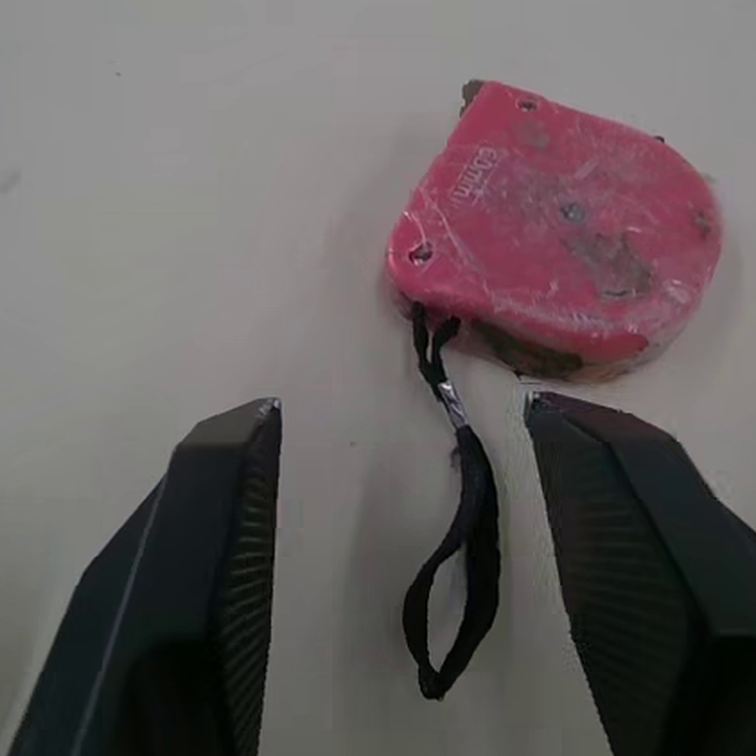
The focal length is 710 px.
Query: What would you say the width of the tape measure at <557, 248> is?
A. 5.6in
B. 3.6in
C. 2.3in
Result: C. 2.3in
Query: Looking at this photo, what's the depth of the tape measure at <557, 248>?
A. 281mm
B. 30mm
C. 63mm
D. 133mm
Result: D. 133mm
